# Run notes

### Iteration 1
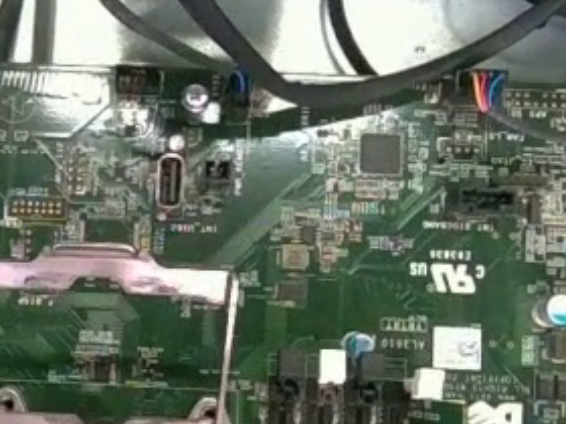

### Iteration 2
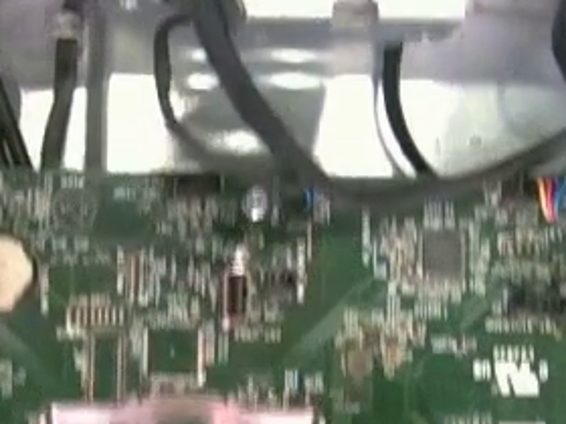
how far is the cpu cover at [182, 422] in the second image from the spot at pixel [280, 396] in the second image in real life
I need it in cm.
2.8 cm
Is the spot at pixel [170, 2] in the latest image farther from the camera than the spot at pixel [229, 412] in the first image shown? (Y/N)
Y

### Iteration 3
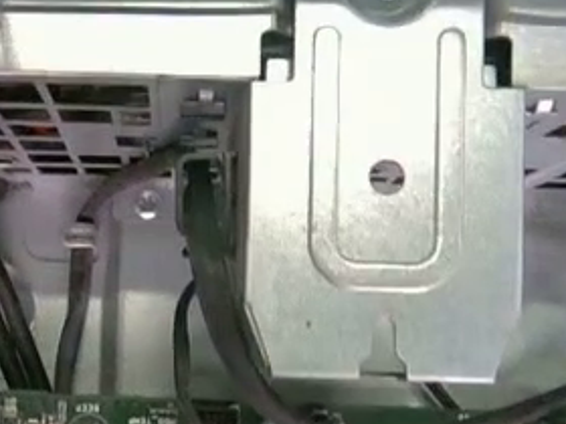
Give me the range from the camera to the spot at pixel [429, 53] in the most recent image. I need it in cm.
15.3 cm

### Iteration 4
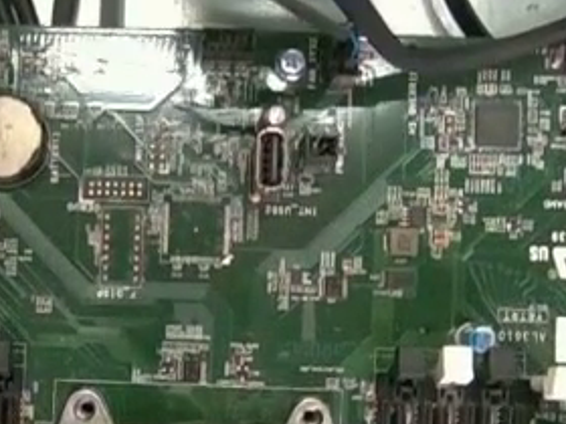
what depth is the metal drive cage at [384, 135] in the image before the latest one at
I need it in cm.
14.9 cm
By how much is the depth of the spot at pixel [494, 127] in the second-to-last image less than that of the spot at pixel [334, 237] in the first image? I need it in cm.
7.5 cm

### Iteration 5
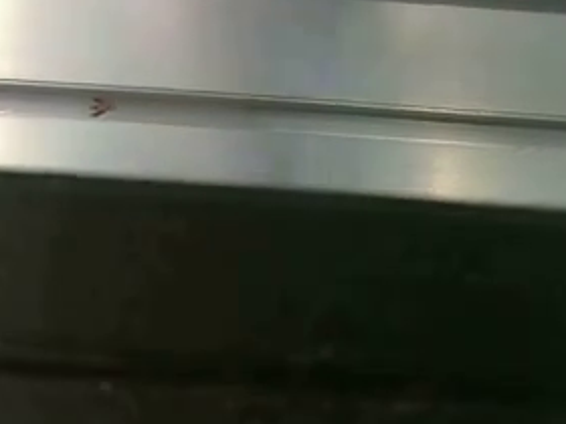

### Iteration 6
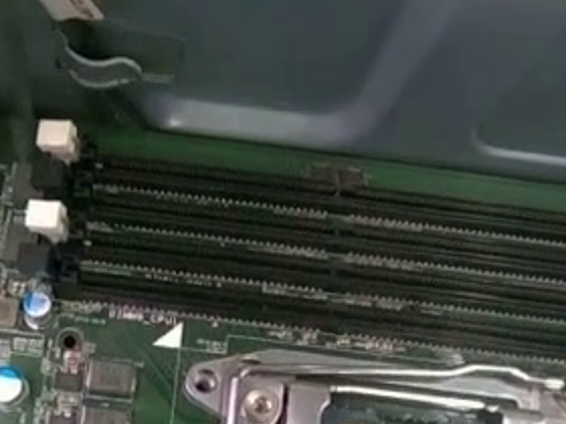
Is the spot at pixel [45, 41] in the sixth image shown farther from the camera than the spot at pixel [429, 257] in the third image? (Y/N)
Y
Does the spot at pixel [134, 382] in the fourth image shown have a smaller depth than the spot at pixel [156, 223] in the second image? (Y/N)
Y
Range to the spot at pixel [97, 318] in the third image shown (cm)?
23.0 cm
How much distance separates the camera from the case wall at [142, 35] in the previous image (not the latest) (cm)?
22.5 cm
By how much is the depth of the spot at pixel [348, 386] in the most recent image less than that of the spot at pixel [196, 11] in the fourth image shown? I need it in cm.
3.8 cm
